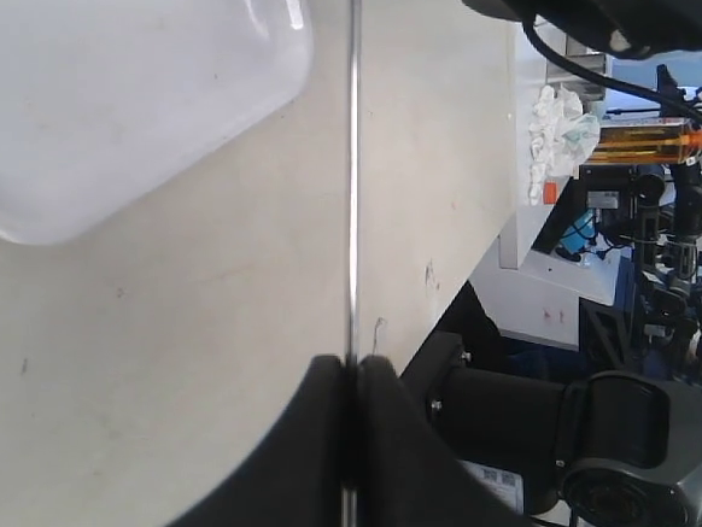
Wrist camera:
Less than 300 millimeters from the camera: is that where the spot at pixel (0,376) is? Write 1 for yes and 0 for no. -> 1
Work out which of the skewer at (354,171) and the spot at pixel (439,92) is closer to the camera. Answer in a sentence. -> That would be the skewer at (354,171).
Depth estimate for the spot at pixel (319,409), please. Tell me briefly. -> 92 millimeters or so.
Give the depth of the spot at pixel (142,144) relative to the camera. Tell me briefly. -> Roughly 210 millimeters from the viewpoint.
Is the spot at pixel (21,77) nearer to the point the photo was taken from than the spot at pixel (237,479)? Write 1 for yes and 0 for no. -> 0
